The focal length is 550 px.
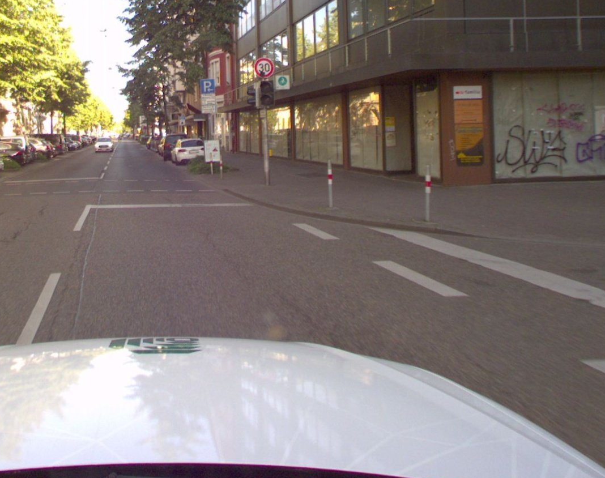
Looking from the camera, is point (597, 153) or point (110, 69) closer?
point (597, 153)

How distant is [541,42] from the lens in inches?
577

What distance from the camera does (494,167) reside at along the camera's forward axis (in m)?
14.9

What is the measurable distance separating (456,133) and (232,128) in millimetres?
26792

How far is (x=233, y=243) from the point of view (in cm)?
820

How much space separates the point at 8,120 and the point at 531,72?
164ft

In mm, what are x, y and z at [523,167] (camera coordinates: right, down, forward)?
(5090, -1833, 15284)

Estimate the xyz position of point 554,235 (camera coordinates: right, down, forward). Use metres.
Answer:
(3.54, -0.16, 9.68)

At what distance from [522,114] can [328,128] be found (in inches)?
313

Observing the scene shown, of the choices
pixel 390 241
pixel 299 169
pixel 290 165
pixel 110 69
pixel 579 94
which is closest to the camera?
pixel 390 241

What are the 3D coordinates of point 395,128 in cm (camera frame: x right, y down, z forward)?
(265, -336, 1778)

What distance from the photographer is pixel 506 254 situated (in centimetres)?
813

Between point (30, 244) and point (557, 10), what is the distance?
13450 mm

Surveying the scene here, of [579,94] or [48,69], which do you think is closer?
[579,94]

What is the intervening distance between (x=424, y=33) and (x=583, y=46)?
3528 mm

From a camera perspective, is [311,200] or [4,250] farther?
[311,200]

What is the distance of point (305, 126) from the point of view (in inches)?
959

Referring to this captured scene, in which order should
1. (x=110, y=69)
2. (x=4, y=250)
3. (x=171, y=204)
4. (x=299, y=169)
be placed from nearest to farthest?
1. (x=4, y=250)
2. (x=171, y=204)
3. (x=299, y=169)
4. (x=110, y=69)

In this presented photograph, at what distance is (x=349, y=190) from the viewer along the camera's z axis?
14.9 m

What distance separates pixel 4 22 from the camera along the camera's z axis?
2534 centimetres

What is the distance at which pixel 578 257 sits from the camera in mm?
8060

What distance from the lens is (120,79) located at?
1704 inches

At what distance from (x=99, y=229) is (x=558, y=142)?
38.2ft
